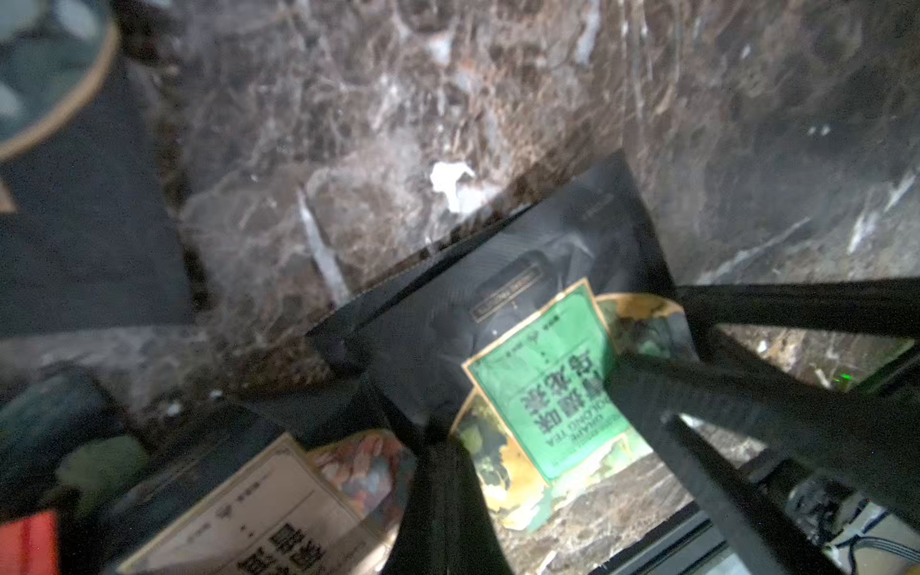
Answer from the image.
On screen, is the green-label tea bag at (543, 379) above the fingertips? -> yes
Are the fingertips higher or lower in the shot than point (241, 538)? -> higher
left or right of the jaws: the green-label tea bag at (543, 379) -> right
